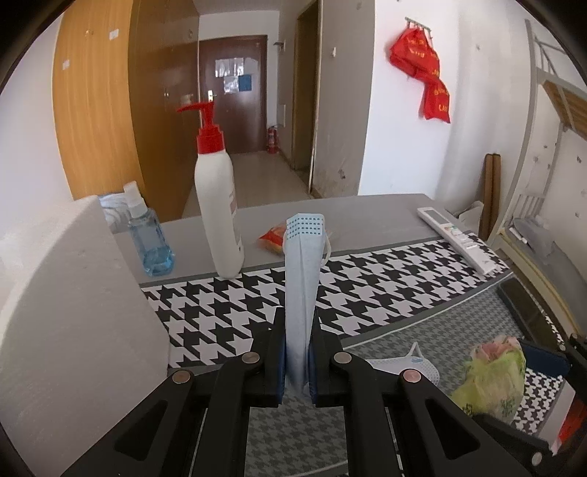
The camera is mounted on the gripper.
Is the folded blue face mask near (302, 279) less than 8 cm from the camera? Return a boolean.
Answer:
False
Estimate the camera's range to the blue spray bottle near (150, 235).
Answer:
It's 23.5 cm away.
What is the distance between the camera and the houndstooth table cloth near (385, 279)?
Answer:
Roughly 27.0 cm.
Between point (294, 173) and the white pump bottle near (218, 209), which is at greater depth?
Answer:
Farther: point (294, 173)
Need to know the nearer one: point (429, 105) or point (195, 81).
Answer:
I'd say point (429, 105).
